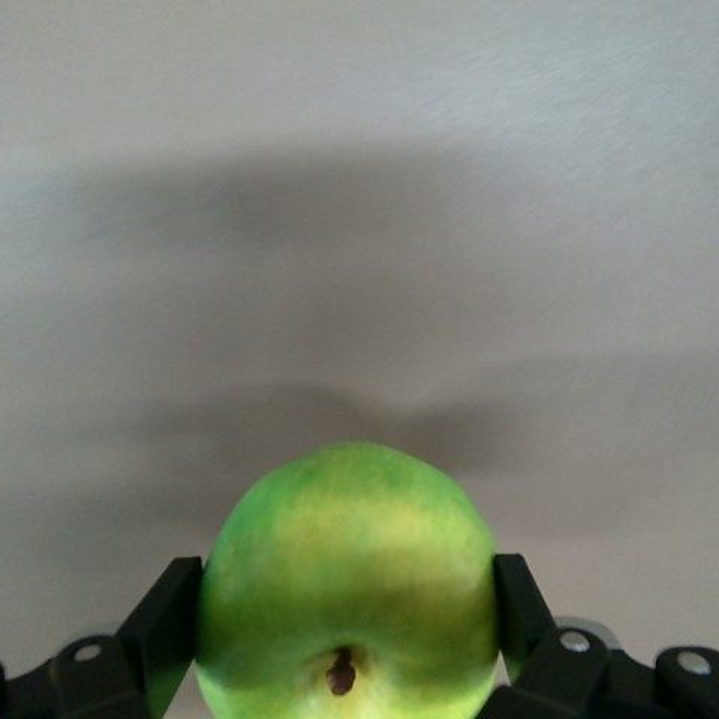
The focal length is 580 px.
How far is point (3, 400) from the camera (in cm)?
23.5
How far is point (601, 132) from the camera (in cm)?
18.9
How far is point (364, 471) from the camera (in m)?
0.15
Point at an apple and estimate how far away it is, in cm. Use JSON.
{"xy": [348, 599], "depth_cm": 12.7}
